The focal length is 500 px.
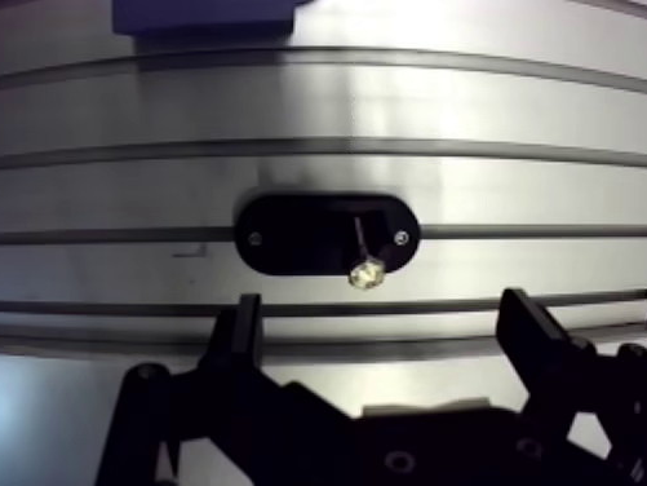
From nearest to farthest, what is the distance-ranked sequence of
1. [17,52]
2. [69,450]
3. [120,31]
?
[120,31], [17,52], [69,450]

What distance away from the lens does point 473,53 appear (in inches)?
9.93

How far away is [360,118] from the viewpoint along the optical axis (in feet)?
0.861

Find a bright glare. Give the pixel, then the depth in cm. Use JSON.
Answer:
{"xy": [435, 115], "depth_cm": 26.5}

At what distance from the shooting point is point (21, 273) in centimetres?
28.0

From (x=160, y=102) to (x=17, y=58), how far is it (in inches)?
3.79

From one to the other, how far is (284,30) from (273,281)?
0.466 ft

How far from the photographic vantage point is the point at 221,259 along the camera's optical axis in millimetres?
286

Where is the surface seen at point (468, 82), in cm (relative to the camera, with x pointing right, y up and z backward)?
(8.1, 8.9, -25.9)

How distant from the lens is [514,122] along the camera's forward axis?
0.268m

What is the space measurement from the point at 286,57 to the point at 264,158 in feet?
0.186

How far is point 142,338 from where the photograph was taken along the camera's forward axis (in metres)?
0.302

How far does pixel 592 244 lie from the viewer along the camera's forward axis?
29.9 cm

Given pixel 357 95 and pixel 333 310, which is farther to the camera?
pixel 333 310

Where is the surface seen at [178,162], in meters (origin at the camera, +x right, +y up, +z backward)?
(-0.080, 0.045, -0.264)

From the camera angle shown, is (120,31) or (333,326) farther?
(333,326)

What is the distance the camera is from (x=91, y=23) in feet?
0.764
